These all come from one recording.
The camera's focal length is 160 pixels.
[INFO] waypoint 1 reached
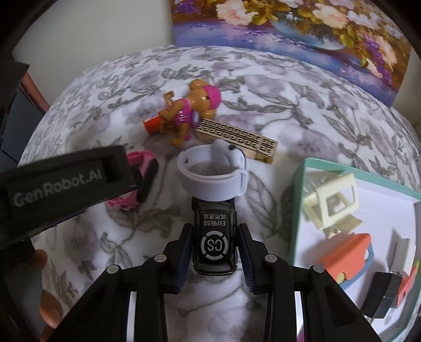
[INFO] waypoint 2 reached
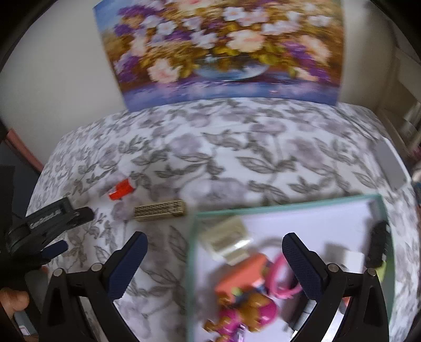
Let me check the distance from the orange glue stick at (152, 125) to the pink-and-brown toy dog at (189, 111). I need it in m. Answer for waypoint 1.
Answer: Around 0.045 meters, point to point.
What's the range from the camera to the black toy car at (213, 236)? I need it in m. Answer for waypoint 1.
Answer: Close to 0.104 meters.
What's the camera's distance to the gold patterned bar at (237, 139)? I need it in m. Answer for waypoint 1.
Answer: The depth is 0.145 meters.
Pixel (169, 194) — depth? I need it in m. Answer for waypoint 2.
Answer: 0.240 meters from the camera.
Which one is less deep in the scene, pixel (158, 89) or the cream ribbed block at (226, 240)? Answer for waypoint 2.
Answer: The cream ribbed block at (226, 240) is closer.
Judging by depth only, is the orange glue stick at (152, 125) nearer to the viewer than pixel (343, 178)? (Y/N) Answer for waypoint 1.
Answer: N
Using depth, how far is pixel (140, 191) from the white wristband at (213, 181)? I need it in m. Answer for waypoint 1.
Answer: It comes to 0.071 meters.
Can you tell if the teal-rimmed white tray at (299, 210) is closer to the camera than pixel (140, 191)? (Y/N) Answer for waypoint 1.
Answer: Y
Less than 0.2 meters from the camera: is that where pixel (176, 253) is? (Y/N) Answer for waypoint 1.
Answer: Y
